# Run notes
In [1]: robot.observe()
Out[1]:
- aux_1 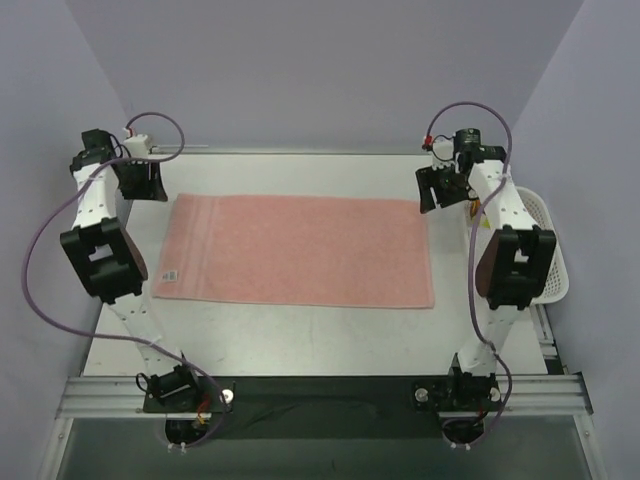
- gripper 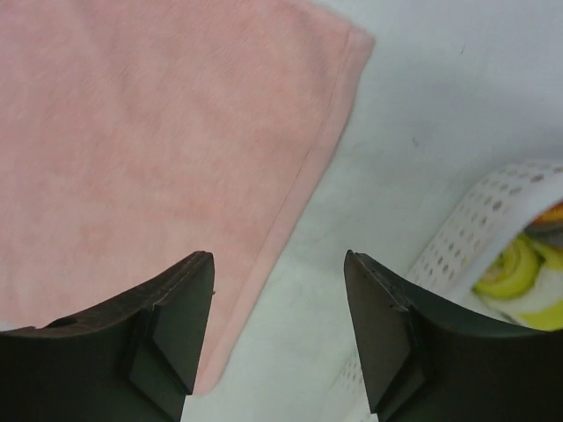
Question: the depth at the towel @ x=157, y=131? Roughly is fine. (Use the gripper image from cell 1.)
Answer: 25 centimeters

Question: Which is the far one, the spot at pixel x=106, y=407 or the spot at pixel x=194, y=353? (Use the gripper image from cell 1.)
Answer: The spot at pixel x=194, y=353

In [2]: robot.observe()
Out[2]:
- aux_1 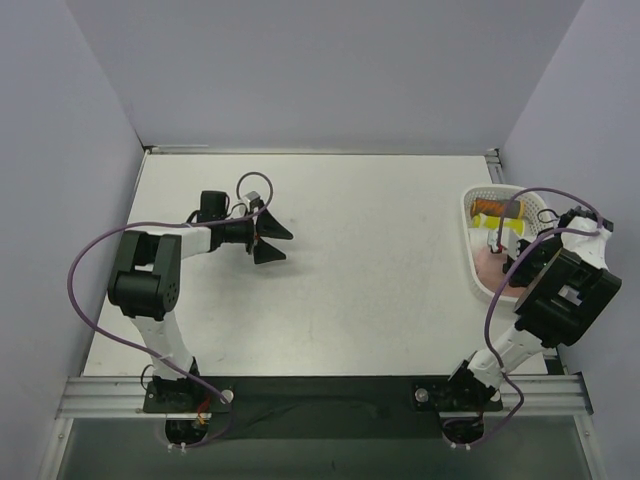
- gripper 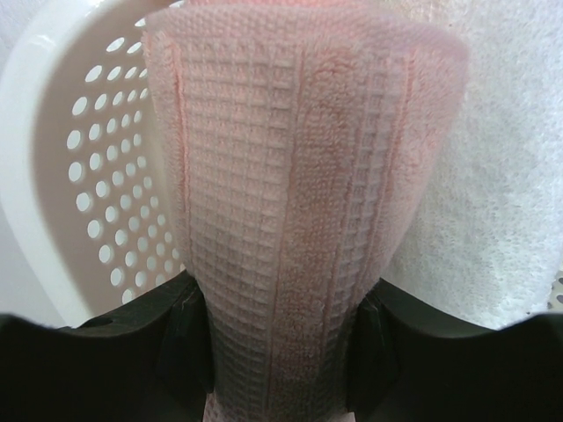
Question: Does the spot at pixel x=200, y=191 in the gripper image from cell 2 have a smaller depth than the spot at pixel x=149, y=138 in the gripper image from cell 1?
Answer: Yes

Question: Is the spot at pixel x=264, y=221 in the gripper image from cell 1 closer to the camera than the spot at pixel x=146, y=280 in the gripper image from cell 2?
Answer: No

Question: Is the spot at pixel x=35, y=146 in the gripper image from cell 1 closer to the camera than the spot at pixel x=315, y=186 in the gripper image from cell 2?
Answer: No

